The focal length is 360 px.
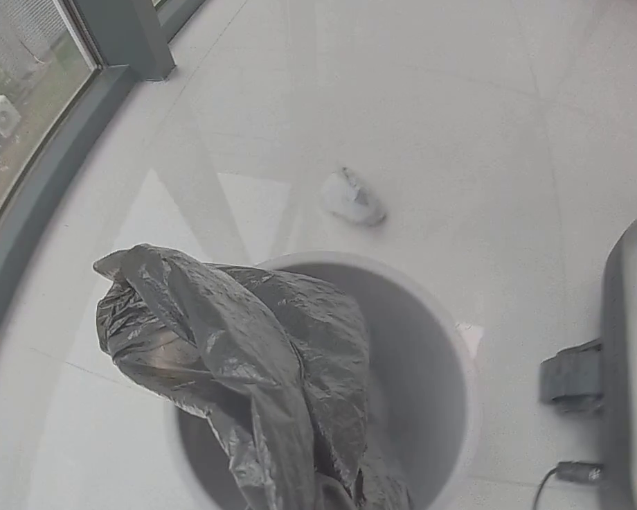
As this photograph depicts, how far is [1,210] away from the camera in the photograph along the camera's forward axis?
52.7 centimetres

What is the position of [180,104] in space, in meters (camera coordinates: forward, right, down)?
(0.710, -0.287, -0.326)

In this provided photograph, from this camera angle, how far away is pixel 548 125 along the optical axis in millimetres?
687

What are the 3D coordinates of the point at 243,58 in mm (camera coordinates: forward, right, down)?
(778, -167, -460)

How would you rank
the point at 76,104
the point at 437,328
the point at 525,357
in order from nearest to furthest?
the point at 437,328
the point at 525,357
the point at 76,104

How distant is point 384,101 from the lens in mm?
701

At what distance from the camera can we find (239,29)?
844 mm

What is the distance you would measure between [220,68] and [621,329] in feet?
2.815

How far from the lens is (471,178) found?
610 mm

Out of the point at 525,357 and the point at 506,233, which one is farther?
the point at 506,233

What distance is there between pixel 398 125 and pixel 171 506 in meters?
0.730

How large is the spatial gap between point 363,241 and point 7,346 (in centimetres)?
62.8

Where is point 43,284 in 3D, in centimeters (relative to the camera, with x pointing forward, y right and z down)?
(52.2, -47.7, 4.1)

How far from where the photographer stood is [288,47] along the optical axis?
2.611ft

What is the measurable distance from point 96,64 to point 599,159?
44.15 inches

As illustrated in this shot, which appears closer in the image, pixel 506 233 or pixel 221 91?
pixel 506 233

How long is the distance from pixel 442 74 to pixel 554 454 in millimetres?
756

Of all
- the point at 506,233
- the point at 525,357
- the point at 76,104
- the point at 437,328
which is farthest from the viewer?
the point at 76,104

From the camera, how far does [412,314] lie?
27.7 centimetres

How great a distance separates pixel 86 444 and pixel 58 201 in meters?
0.454

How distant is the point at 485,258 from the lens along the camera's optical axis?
53.7 cm

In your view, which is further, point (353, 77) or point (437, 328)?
point (353, 77)

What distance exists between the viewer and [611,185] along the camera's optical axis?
0.616 meters
